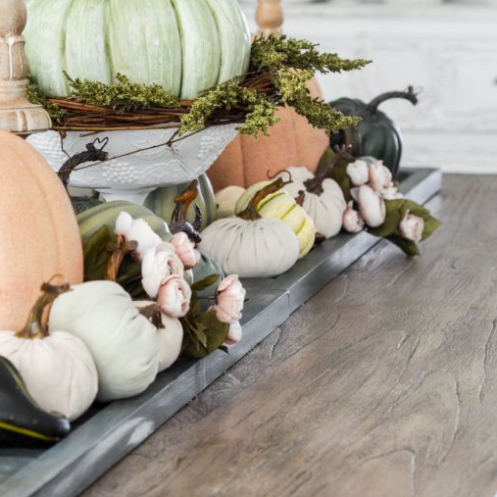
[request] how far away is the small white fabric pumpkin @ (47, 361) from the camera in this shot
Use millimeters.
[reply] About 1839mm.
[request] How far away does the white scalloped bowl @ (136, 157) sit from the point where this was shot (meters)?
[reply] Maybe 2.32m.
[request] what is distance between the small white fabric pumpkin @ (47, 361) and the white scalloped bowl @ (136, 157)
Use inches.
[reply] Around 20in, point to point.
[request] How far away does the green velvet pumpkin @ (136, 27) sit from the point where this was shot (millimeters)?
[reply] Close to 2292mm.
